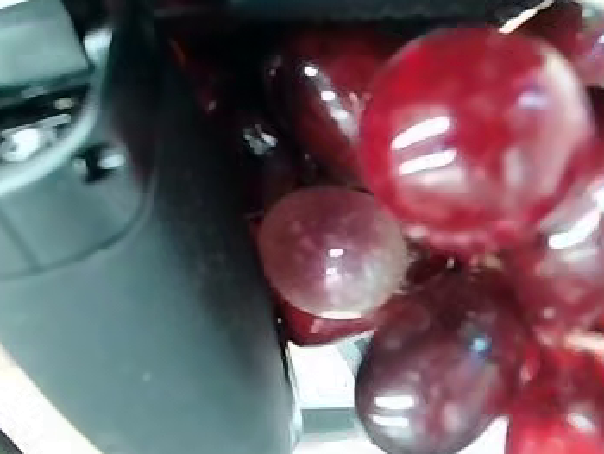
which is deeper the point at (416, 447) or the point at (513, 81)
point at (416, 447)
How far back from the lens is the point at (432, 434) in centimeters? Number only.
7.4
How far is the point at (541, 435) from where the picture was taken in centimeters? Number only.
7.6
Any idea how far the point at (282, 420) is from the point at (541, 435) in centimeters? Number only.
3.7
